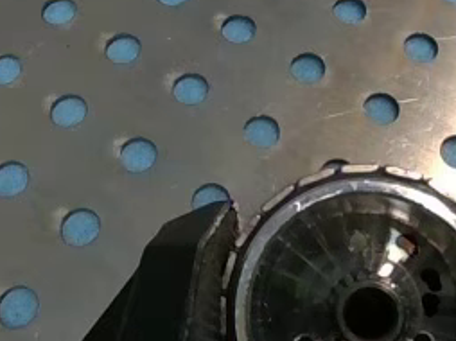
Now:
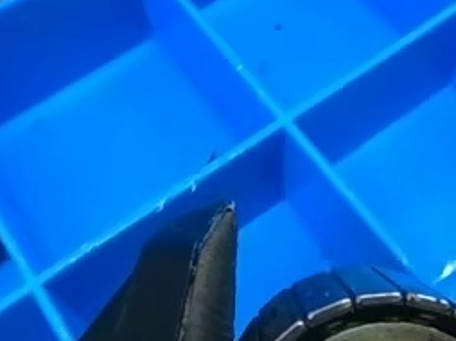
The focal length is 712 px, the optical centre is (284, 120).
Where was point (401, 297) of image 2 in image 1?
on the gripper
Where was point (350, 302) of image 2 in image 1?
on the gripper
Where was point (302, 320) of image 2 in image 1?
on the gripper
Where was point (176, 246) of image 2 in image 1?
on the gripper
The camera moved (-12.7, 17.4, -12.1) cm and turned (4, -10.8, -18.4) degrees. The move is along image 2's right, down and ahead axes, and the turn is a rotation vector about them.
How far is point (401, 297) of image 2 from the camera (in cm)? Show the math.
In image 1: it moves with the camera, so can't triangulate
Depth by eye ≈ 7.6 cm
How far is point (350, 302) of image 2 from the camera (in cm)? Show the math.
In image 1: it moves with the camera, so can't triangulate
Depth by eye ≈ 7.5 cm
